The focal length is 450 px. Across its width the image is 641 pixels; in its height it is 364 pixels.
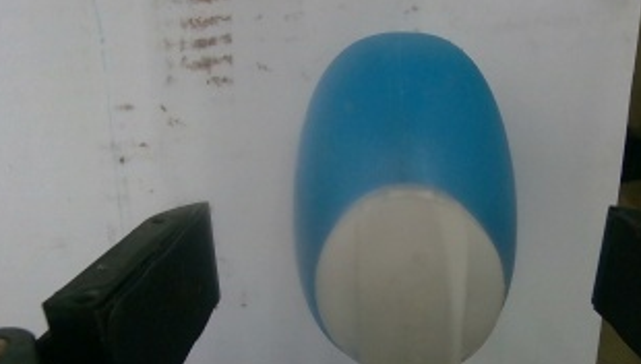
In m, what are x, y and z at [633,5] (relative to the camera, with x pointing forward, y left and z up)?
(0.227, -0.167, 0.095)

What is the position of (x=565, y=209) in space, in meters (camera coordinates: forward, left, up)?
(0.249, -0.143, -0.016)

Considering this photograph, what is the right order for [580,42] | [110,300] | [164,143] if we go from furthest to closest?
1. [164,143]
2. [580,42]
3. [110,300]

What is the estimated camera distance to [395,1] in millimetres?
243

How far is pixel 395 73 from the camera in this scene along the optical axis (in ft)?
0.325

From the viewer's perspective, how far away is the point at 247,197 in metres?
0.275

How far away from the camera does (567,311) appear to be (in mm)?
259

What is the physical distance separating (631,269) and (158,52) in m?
0.258

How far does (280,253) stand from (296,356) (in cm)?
7.0

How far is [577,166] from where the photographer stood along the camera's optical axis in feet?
0.801

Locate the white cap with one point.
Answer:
(406, 292)

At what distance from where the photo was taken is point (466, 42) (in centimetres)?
24.2

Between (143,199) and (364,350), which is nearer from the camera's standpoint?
(364,350)

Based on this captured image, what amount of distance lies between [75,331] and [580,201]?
26.1cm

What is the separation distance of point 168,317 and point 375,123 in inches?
2.12

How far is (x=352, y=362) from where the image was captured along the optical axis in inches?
11.17

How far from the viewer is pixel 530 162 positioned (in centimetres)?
24.7
